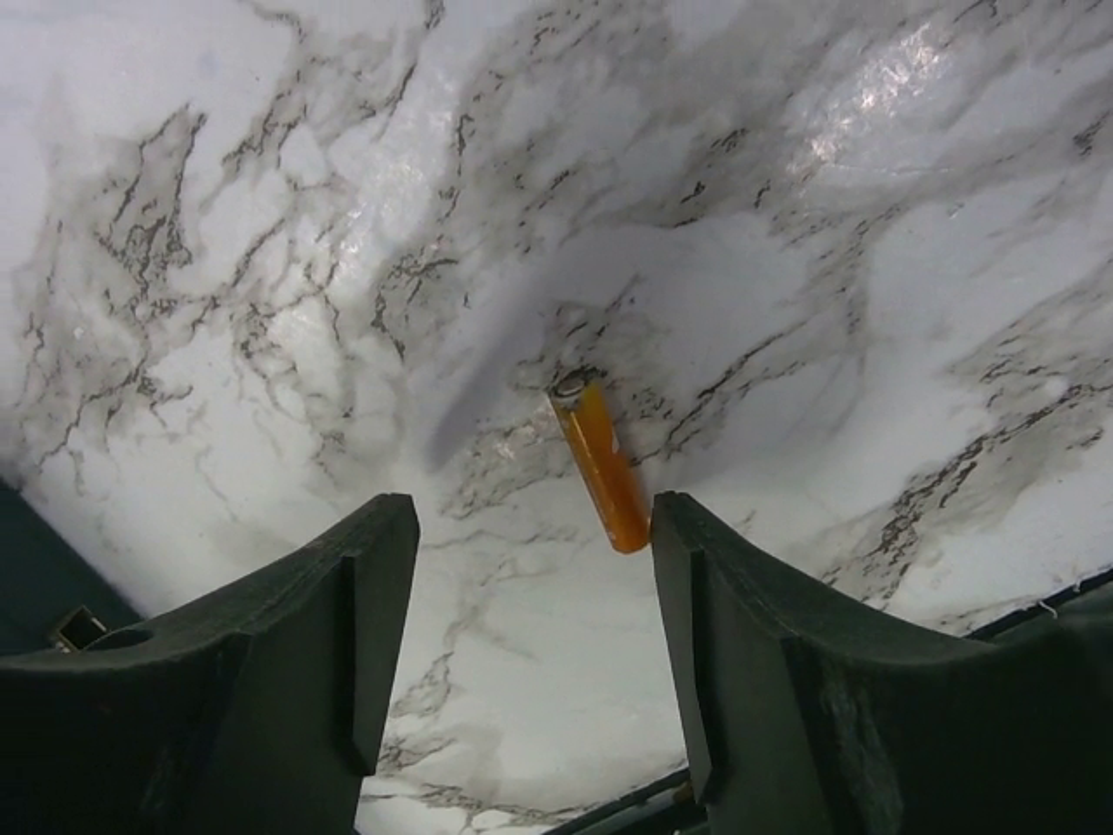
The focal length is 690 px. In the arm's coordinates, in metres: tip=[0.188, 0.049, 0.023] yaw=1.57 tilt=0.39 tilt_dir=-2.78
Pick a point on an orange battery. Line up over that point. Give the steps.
Orange battery: at (578, 400)
Where the gripper would land: (543, 476)
Gap right in the picture ≈ 0.009 m
Gap up in the picture ≈ 0.025 m
Picture right, in the arm's axes = (cos(yaw), sin(yaw)) = (cos(1.57), sin(1.57)) = (0.001, 1.000)
Picture up, in the arm's axes = (-sin(yaw), cos(yaw)) = (-1.000, 0.001)
Move = gap right × picture right + gap up × picture up = 0.009 × (0.001, 1.000) + 0.025 × (-1.000, 0.001) = (-0.025, 0.009) m
Target = tip + move = (0.188, 0.049) + (-0.025, 0.009) = (0.163, 0.058) m
Distance to move = √((-0.025)² + 0.009²) = 0.027 m
Lined up before the move (within 0.02 m)? 0.027 ≥ 0.02, so no
